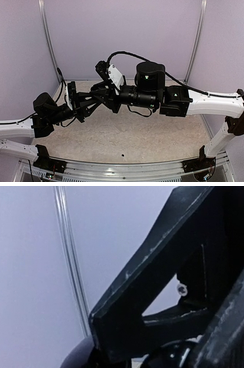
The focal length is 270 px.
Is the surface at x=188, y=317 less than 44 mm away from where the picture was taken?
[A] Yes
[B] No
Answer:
[B] No
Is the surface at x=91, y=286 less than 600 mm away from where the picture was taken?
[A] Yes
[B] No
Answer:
[B] No
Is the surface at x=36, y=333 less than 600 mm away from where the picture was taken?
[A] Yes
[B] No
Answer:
[B] No
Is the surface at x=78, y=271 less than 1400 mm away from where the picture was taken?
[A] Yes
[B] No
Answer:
[A] Yes
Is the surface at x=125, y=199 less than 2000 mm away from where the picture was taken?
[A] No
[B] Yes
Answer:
[B] Yes
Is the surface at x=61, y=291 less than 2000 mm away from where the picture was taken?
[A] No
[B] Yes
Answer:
[B] Yes
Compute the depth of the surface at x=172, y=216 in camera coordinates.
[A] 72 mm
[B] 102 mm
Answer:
[B] 102 mm
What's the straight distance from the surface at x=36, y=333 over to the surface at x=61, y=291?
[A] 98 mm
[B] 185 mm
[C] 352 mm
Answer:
[B] 185 mm
